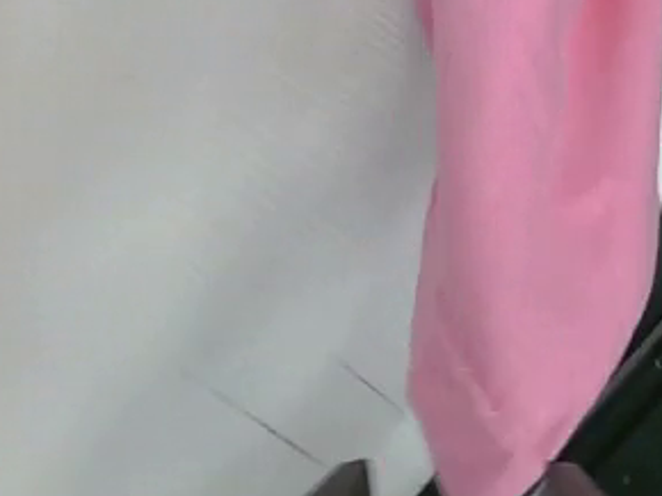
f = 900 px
Question: What is the distance between the camera and point x=122, y=302?
Answer: 35.8 cm

Question: What's the depth to point x=370, y=3?
Answer: 33.1 cm

Question: Point x=307, y=227 — depth?
Answer: 34.6 cm

Question: I'd like the distance from the camera to point x=416, y=227.
Answer: 34.0 cm

Question: Please estimate how far point x=236, y=302 lies from point x=122, y=302.
Answer: 4.4 cm

Question: Estimate the real-world distance between point x=416, y=227 and point x=354, y=186.
Answer: 2.7 cm

